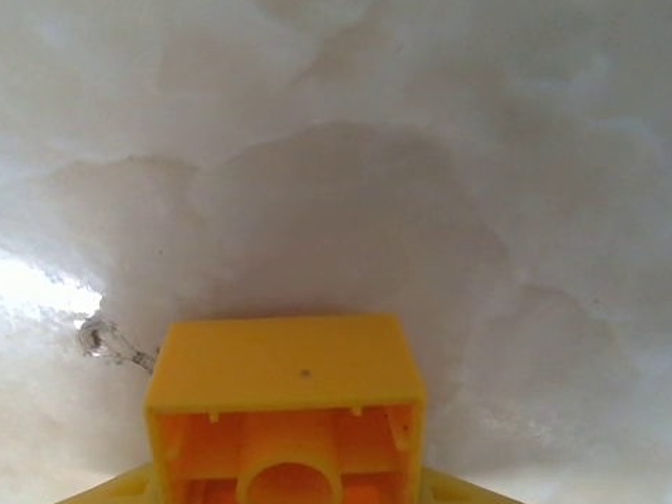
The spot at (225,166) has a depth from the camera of 7.6 cm.
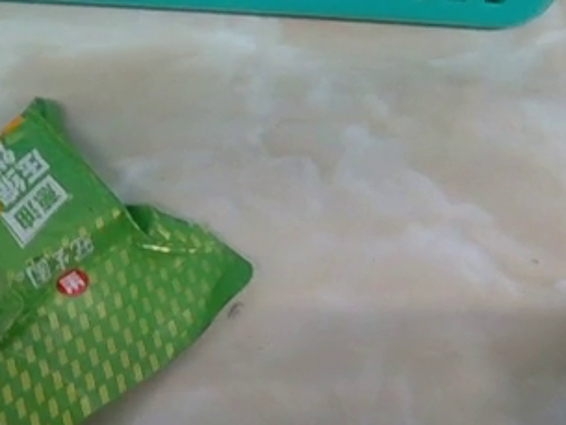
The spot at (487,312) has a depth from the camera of 17.0 cm.
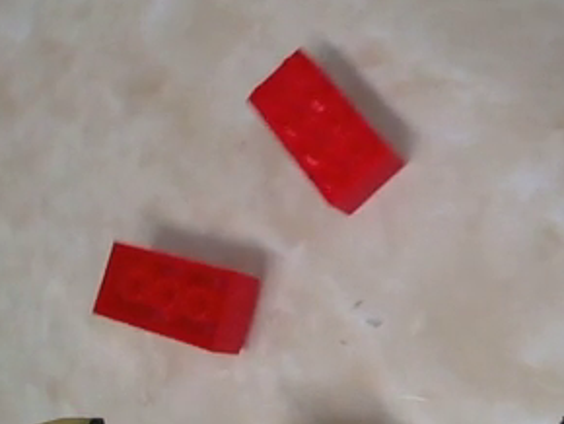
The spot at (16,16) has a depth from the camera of 43.1 cm.
